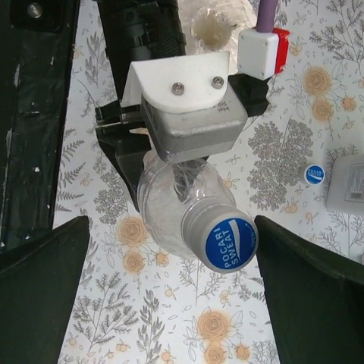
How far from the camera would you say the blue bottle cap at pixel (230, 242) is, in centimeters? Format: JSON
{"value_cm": 13.2}
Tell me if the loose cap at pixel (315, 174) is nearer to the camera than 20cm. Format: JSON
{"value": false}
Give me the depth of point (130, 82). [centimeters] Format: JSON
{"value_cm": 15.2}
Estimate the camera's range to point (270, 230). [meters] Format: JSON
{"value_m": 0.124}
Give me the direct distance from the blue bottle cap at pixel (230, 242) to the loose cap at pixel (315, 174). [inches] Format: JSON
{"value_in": 12.3}
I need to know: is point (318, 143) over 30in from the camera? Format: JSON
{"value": false}
